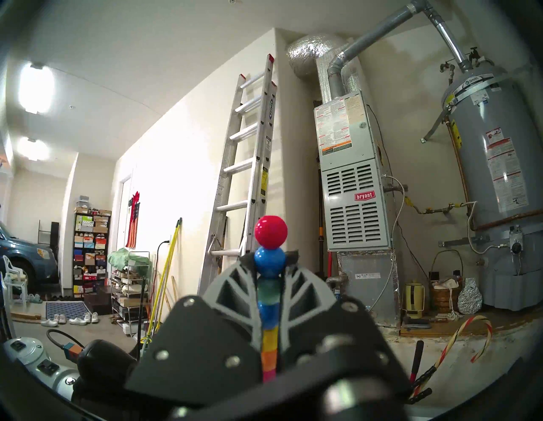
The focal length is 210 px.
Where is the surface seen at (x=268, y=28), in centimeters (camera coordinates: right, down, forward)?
(-0.1, -181.7, 187.1)

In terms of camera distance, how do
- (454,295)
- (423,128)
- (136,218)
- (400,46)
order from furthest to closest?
(136,218), (400,46), (423,128), (454,295)

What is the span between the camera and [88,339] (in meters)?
1.84

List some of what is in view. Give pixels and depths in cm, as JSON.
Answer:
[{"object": "ladder", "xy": [244, 165], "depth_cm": 144.8}]

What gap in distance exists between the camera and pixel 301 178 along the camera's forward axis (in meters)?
1.71

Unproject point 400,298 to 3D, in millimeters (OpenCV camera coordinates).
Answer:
(782, 544, 1115)

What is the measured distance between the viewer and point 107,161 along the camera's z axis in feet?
14.04

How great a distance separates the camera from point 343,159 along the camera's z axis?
4.155ft

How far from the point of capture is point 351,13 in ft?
5.39

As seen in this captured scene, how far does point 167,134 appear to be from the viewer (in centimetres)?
284.8

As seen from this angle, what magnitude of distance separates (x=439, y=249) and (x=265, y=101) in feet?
5.75

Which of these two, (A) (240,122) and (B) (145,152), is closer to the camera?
(A) (240,122)

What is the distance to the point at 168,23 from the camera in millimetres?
1716

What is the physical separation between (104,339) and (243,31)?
3.71 m

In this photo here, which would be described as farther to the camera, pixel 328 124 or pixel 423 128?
pixel 423 128

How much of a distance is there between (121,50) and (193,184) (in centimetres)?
180.3

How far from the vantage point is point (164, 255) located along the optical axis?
2342 mm

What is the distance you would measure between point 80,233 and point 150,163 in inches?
91.33
